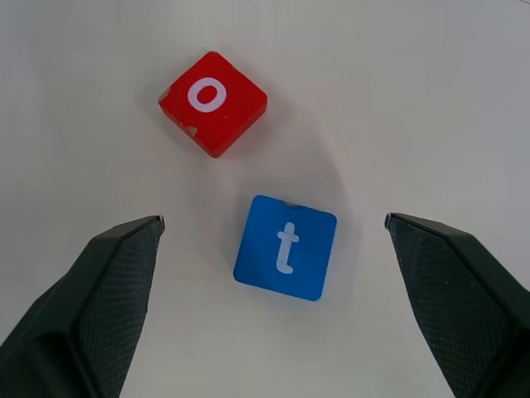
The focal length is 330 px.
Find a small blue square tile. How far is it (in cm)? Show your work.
Location: (287, 238)
Endpoints: (242, 236), (328, 258)
Apparent size = √((328 - 242)² + (258 - 236)²) = 89 px
Physical size ≈ 3.2 cm
Depth = focal length × physical size / apparent size = 330 × 3.2 / 89 = 11.9 cm
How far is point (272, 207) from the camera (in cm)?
12.4
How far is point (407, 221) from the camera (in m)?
0.094
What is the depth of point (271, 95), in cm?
14.7
